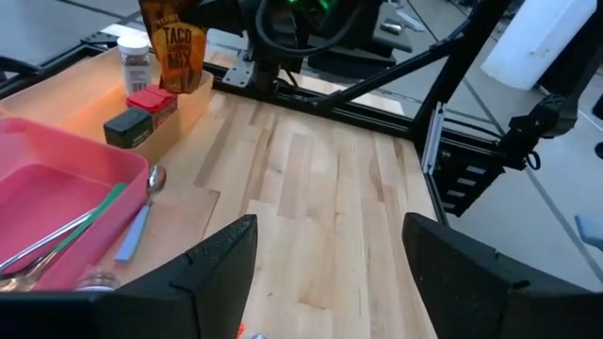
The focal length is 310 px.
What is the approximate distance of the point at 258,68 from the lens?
635mm

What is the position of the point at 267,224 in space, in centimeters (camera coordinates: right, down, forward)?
(-5.2, 7.4, 43.1)

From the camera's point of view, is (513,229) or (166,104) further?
(513,229)

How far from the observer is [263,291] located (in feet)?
1.177

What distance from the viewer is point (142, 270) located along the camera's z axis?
13.47 inches

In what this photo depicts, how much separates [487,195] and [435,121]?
1.733 meters

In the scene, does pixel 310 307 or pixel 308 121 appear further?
pixel 308 121

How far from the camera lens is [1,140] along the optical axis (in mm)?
370

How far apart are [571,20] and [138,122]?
449.1 centimetres

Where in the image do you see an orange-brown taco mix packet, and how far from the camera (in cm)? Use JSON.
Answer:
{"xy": [174, 52], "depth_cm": 38.4}

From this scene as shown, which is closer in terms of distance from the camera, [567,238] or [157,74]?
[157,74]

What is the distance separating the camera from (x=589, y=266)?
1744 millimetres

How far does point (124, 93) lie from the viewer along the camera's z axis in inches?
22.18

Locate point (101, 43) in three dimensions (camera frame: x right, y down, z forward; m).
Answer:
(-0.427, -0.271, 0.635)

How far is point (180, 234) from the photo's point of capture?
1.269 feet

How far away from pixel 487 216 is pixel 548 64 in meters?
2.980

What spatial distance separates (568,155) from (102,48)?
3610 mm

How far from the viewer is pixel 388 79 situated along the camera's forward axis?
2.016 feet
